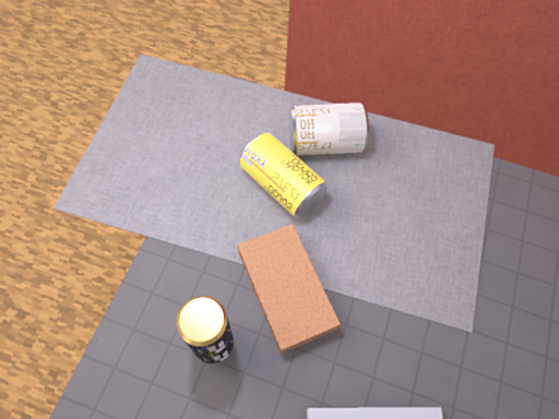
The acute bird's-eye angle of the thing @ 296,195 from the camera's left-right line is 46 degrees.
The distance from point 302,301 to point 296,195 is 14.2 cm.
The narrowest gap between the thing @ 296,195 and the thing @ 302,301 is 1.3 cm.
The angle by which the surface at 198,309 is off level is 0 degrees.
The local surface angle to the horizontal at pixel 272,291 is 0 degrees.
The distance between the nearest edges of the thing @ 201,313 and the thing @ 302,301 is 4.8 cm.
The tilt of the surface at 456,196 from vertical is 90 degrees.
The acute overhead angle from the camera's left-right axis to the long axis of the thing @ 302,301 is 67 degrees.
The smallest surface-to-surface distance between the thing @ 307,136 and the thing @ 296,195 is 0.7 cm.
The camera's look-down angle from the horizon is 64 degrees.
